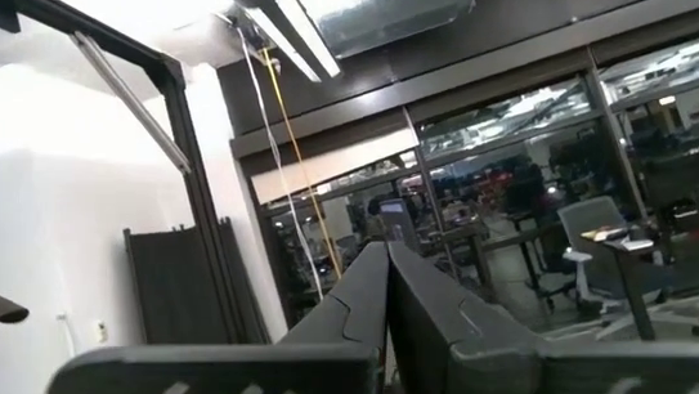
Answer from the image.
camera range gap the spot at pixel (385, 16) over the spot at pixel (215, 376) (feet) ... 10.3
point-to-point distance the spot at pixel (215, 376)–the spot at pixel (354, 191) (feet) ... 13.5
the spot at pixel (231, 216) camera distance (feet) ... 13.1
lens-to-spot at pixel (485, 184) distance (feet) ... 13.2
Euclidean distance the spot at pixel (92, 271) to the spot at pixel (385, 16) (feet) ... 9.4
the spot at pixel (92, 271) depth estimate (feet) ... 9.9
